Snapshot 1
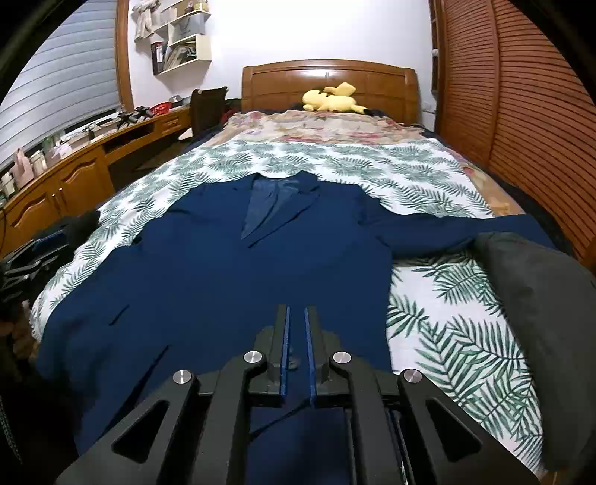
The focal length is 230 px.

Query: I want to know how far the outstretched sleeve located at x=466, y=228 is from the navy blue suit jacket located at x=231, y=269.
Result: It comes to 16.0 in.
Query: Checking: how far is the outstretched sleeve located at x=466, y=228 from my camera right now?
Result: The depth is 13.3 in.
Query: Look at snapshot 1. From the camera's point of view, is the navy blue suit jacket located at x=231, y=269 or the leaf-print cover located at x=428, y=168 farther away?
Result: It would be the leaf-print cover.
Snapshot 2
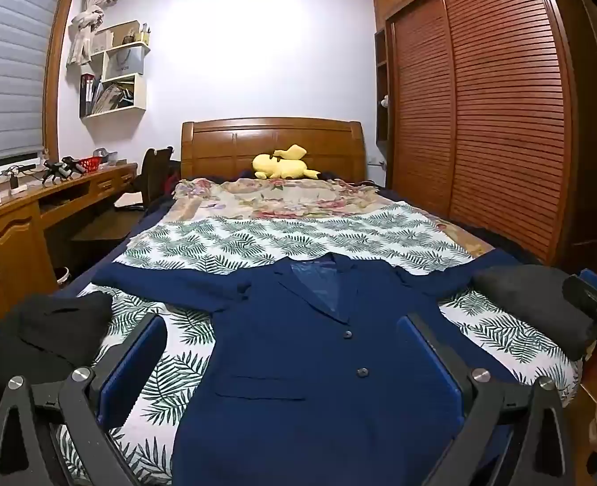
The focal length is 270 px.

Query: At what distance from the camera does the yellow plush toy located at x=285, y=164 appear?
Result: I'd say 71.7 in.
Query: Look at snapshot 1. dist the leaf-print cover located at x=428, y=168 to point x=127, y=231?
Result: Straight line: 33.4 in.
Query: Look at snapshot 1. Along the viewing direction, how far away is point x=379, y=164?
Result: 25.6 in, roughly.
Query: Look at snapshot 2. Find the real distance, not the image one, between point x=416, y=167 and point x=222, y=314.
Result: Best guess: 57.8 in.
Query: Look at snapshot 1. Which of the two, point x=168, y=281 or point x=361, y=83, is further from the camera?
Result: Point x=361, y=83 is further.
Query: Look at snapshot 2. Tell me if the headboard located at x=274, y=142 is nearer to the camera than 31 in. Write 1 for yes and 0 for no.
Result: 0
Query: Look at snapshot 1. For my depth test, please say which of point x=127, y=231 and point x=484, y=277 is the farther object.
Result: Point x=127, y=231 is more distant.
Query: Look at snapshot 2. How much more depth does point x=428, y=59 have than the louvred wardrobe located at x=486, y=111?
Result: Depth difference is 12.1 in.
